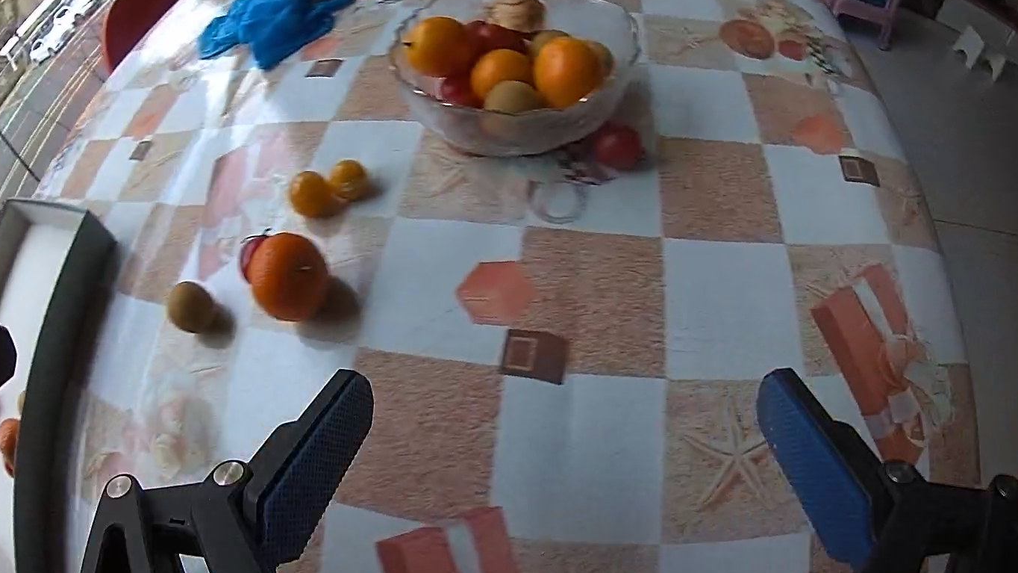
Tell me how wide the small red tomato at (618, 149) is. 2.4 cm or so.
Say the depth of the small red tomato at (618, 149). Close to 21.3 cm.
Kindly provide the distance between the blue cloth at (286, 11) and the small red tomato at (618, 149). Roughly 28.2 cm in a straight line.
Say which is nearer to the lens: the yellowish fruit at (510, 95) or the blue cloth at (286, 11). The yellowish fruit is closest.
